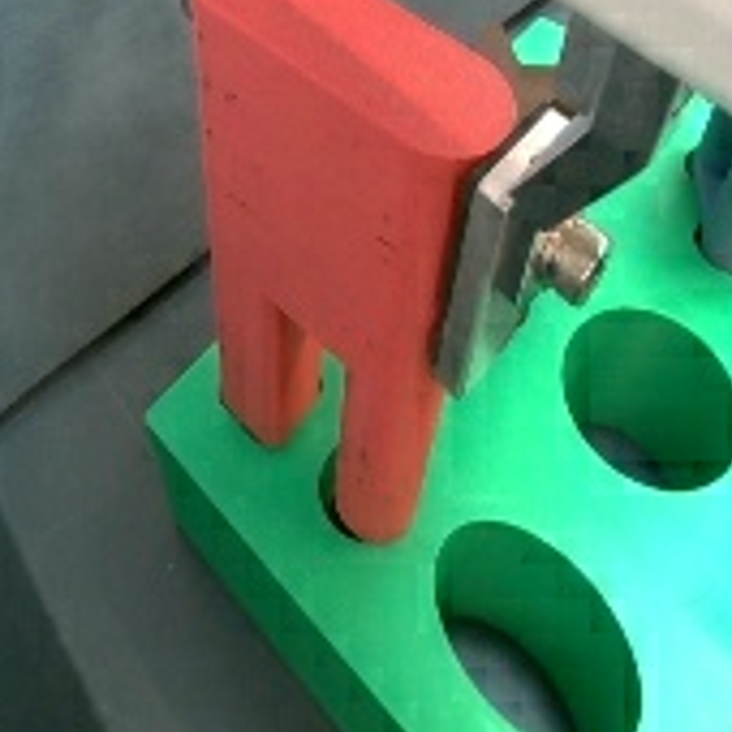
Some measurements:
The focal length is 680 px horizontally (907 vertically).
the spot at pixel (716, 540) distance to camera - 8 inches
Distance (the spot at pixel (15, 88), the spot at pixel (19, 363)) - 3 inches
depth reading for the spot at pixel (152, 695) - 8 inches
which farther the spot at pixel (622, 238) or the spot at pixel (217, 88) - The spot at pixel (622, 238)
